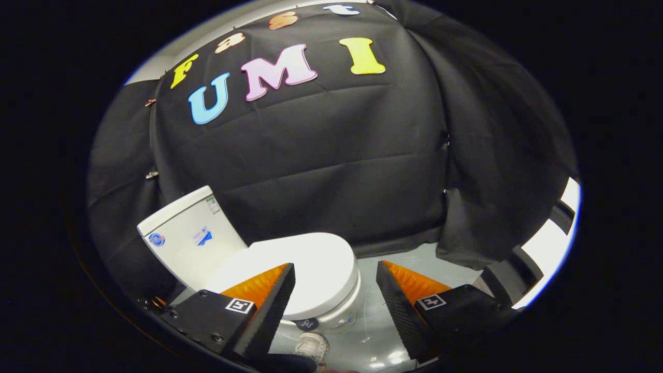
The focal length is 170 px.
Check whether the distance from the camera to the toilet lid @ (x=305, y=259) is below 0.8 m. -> Yes
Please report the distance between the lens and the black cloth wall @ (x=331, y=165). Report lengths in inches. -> From the viewpoint of this photo, the black cloth wall @ (x=331, y=165) is 28.6 in away.
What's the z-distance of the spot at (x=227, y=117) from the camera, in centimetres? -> The distance between the lens and the spot at (x=227, y=117) is 66.7 cm.
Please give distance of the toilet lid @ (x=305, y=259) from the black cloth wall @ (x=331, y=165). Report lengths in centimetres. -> A straight line from the toilet lid @ (x=305, y=259) to the black cloth wall @ (x=331, y=165) would be 47.9 cm long.
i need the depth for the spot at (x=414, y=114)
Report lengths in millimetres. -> From the lens, the spot at (x=414, y=114) is about 617 mm away.
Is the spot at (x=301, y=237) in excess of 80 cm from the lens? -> No
